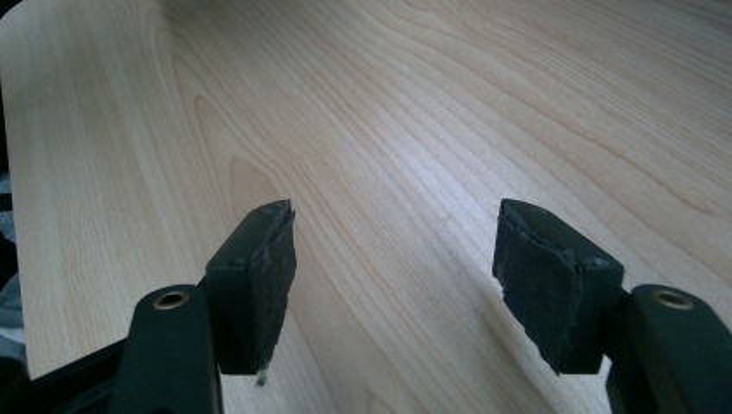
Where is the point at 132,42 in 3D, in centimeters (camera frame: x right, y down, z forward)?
(-16.6, -11.7, 26.4)

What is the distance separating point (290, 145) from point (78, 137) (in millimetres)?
151

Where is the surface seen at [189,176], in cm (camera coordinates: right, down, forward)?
(-9.1, -1.5, 19.3)

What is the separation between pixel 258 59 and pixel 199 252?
119 millimetres

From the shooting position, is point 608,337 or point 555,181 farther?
point 555,181

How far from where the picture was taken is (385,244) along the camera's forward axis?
15.0cm

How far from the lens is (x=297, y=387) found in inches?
5.29

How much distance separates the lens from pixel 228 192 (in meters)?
0.182

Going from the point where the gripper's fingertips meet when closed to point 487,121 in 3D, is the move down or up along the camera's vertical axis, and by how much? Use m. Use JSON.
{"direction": "up", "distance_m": 0.043}

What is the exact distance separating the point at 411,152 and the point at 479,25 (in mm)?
80

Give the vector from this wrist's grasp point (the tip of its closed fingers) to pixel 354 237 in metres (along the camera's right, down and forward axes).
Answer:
(-0.013, 0.006, 0.042)

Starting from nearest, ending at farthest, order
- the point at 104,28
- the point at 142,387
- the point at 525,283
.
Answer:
the point at 142,387
the point at 525,283
the point at 104,28

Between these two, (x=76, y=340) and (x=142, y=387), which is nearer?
(x=142, y=387)

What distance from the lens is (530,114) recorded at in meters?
0.158

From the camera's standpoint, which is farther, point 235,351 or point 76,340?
point 76,340

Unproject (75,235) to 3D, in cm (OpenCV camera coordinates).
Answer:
(-15.3, 1.5, 19.7)

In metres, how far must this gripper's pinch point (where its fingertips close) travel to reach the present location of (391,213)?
0.043

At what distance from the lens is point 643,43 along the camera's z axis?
15.9 cm

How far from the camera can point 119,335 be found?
163 mm

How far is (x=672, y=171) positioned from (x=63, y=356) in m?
0.260

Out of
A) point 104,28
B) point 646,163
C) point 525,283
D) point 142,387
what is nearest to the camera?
point 142,387

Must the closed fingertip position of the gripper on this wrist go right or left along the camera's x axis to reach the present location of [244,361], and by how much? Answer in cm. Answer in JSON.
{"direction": "left", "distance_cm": 3.2}

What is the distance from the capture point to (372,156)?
17.0 centimetres

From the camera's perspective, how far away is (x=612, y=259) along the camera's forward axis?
0.066 m

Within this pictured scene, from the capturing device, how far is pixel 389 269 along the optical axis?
14.5cm

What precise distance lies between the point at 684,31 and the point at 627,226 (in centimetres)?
9.5

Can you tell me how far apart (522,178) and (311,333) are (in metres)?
0.101
